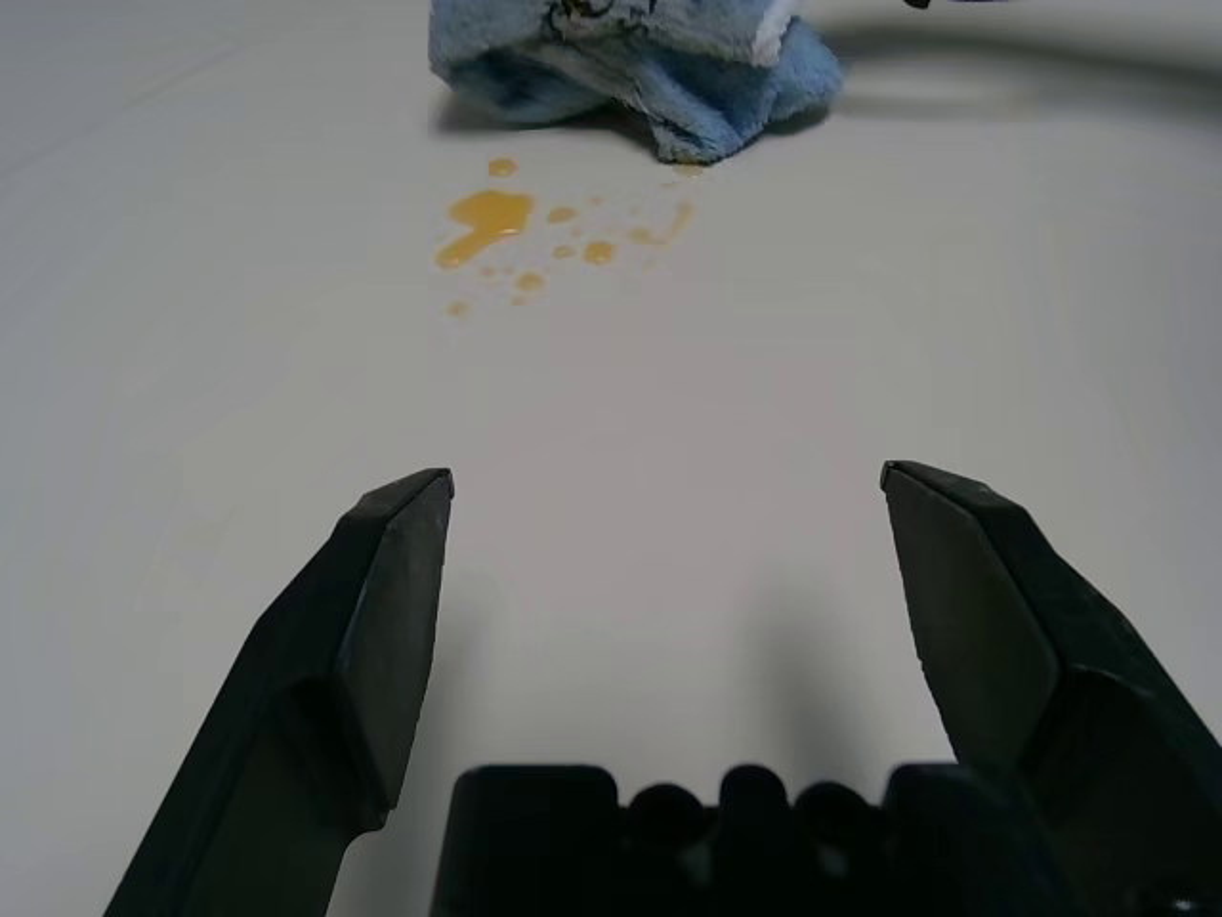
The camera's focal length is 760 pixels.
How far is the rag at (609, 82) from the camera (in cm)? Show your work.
Real size ≈ 17.8 cm
Opposite edges: (445, 82), (841, 82)
Size in pixels = 841 - 445 = 396 px
Depth = focal length × real size / size in pixels = 760 × 17.8 / 396 = 34.2 cm
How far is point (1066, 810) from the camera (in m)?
0.080
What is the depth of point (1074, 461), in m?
0.209
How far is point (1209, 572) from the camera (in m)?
0.182
